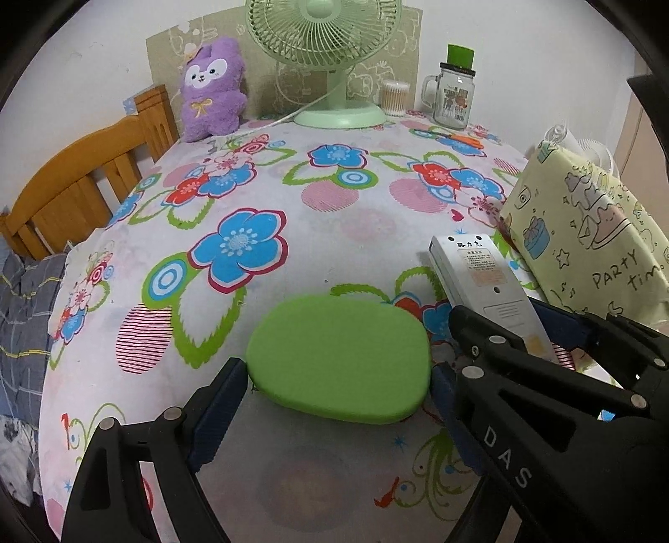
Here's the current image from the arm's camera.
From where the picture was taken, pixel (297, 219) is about 209 mm away.
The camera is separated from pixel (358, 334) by 116 mm.
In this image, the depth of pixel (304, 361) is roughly 110 mm.
